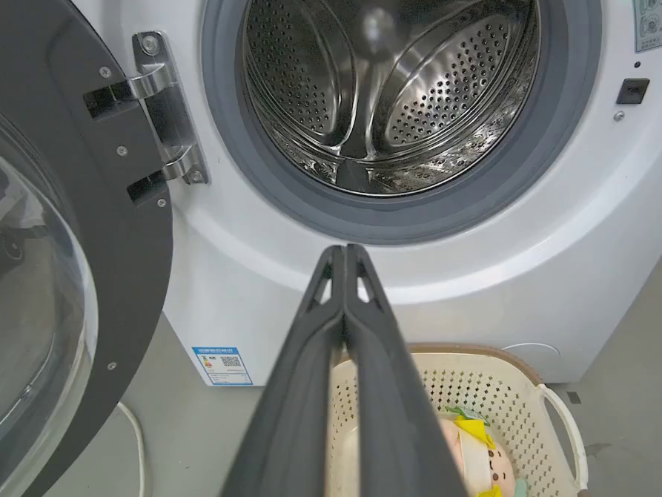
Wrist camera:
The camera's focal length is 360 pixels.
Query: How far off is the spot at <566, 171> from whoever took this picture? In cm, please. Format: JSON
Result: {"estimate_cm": 34.5}
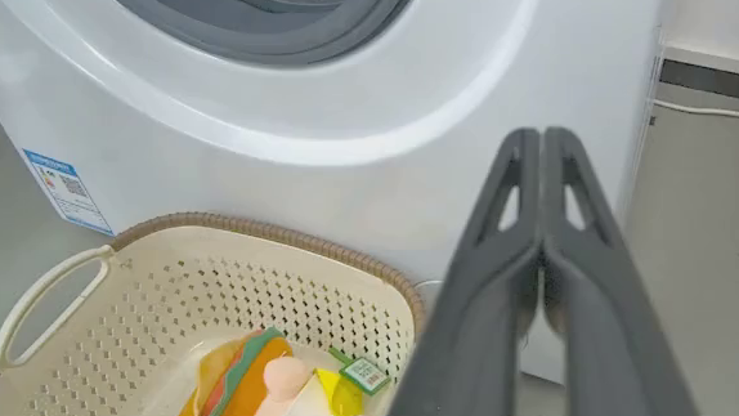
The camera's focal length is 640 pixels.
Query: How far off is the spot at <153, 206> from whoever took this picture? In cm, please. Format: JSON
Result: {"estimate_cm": 69.0}
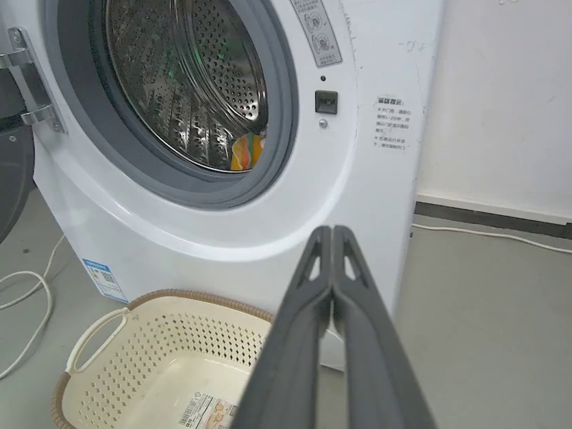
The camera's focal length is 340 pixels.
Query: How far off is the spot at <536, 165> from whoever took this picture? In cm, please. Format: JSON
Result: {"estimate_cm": 72.7}
